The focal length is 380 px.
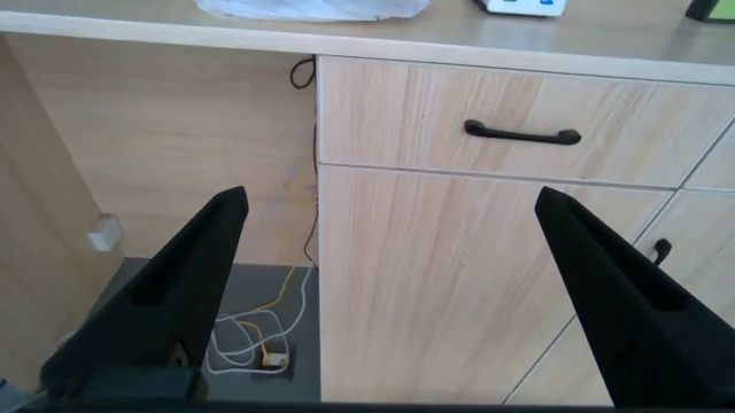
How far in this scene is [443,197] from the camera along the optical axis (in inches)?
19.09

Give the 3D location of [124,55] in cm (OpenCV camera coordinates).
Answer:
(-56.8, -36.0, 88.5)

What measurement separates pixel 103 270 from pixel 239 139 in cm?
68.1

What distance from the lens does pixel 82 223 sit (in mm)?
1129

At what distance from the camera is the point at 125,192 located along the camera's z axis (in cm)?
116.4

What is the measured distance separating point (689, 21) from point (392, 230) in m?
0.43

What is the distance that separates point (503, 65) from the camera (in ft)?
1.21

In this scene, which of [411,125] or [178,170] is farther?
[178,170]

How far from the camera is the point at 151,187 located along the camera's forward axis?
114.7 cm

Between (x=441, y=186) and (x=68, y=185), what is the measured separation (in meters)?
1.11

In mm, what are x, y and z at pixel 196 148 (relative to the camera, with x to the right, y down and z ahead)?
(-472, -168, 1051)

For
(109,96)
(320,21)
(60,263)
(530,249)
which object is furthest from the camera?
(60,263)

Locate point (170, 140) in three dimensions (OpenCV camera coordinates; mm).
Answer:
(-537, -188, 1035)

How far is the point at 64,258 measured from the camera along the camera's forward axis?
42.49 inches

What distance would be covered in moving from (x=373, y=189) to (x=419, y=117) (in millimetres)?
113

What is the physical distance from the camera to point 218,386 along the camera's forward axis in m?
1.08

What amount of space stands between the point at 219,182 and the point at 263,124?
25.6 cm

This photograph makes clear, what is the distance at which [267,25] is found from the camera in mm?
361

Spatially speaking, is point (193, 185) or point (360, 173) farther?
point (193, 185)

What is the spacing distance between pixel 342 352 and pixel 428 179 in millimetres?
482

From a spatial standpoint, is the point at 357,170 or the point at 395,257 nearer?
the point at 357,170

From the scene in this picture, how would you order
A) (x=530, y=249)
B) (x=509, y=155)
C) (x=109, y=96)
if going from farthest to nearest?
(x=109, y=96) → (x=530, y=249) → (x=509, y=155)

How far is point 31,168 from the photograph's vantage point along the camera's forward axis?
0.95 meters
